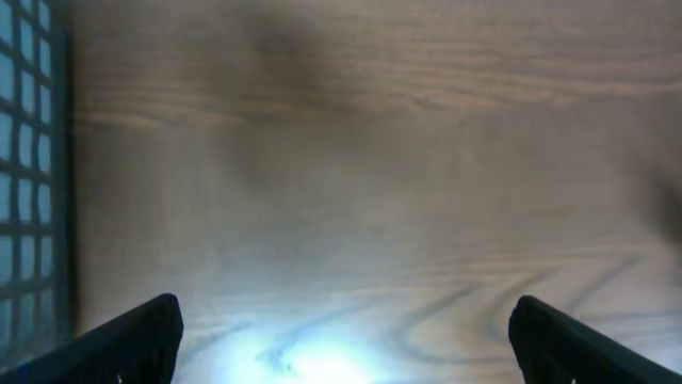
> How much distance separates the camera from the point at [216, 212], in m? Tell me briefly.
0.309 meters.
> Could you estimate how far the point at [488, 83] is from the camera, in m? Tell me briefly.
0.370 meters from the camera.
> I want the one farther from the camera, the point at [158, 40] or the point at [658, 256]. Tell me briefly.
Probably the point at [658, 256].
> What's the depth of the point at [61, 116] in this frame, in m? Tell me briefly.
Close to 0.282 meters.
